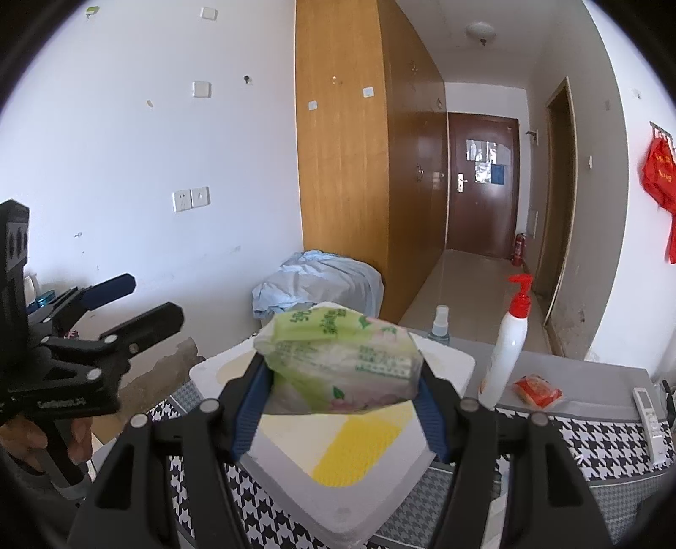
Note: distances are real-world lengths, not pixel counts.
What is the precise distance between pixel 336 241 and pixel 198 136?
0.99 m

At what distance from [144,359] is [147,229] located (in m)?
0.56

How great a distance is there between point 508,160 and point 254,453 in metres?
3.89

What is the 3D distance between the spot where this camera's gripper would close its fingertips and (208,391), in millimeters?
114

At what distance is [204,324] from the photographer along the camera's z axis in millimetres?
1129

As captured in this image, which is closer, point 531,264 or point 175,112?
point 175,112

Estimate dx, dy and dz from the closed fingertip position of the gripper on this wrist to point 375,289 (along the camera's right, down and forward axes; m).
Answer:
(0.202, -0.023, 1.280)

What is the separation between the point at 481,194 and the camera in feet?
9.95

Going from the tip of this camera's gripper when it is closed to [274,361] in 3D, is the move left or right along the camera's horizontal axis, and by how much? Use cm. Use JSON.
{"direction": "left", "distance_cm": 2.8}

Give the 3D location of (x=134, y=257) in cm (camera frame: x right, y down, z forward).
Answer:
(-79.4, -11.6, 77.3)

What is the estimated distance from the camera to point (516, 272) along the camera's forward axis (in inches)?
107.79

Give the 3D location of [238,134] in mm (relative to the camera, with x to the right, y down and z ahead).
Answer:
(-495, -757, 1050)

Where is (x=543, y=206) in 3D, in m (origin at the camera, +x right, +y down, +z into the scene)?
(2.178, -0.862, 2.005)

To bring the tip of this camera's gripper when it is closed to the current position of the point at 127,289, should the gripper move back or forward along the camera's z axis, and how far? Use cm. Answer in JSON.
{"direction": "forward", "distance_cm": 4.4}

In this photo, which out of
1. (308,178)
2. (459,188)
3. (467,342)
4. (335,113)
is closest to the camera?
(467,342)

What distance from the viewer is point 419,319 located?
1.93 metres

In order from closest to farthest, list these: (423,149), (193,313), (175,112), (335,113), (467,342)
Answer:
(467,342), (175,112), (193,313), (335,113), (423,149)

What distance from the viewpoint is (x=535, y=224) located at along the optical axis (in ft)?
7.63

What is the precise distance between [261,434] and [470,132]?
3.90 meters

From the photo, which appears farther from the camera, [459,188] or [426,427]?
[459,188]

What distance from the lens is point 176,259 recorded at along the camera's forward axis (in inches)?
37.44

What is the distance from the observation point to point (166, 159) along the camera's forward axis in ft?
2.58

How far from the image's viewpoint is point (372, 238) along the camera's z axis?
1433 millimetres

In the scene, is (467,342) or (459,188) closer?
(467,342)

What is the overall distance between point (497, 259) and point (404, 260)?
2.35m

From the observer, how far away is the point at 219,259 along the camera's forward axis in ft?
3.77

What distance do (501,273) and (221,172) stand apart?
307.4cm
